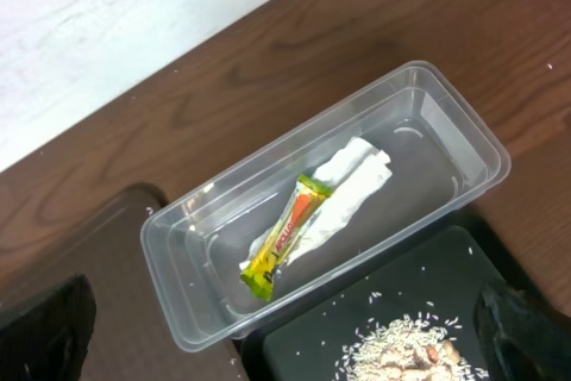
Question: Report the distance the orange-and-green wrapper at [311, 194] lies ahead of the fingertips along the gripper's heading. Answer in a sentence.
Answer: The approach depth from the fingertips to the orange-and-green wrapper at [311, 194] is about 301 mm.

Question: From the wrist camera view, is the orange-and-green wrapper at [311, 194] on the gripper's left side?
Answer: no

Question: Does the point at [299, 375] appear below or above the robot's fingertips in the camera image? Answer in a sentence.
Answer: In the camera image, the point at [299, 375] is below the robot's fingertips.

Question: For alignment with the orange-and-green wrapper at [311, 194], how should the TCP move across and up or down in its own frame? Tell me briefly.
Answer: Move 32 mm right and 131 mm down.

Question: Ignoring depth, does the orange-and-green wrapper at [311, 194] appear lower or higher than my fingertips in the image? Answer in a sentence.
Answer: The orange-and-green wrapper at [311, 194] is higher in the image.

